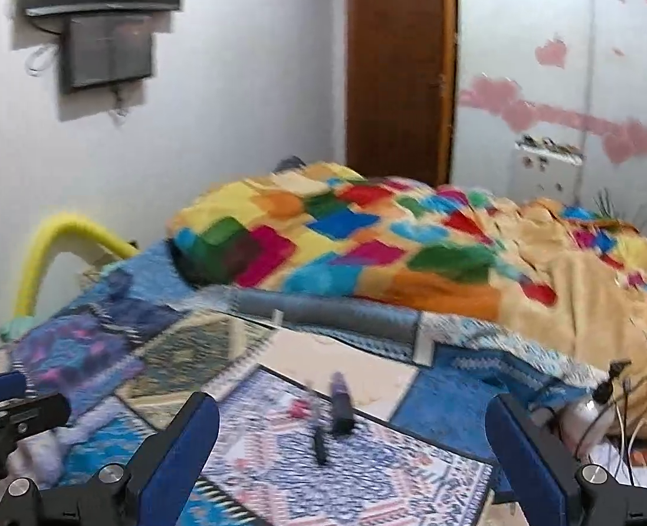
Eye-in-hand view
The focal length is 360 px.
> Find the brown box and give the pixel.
I don't see any brown box in this image.
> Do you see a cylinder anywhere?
yes
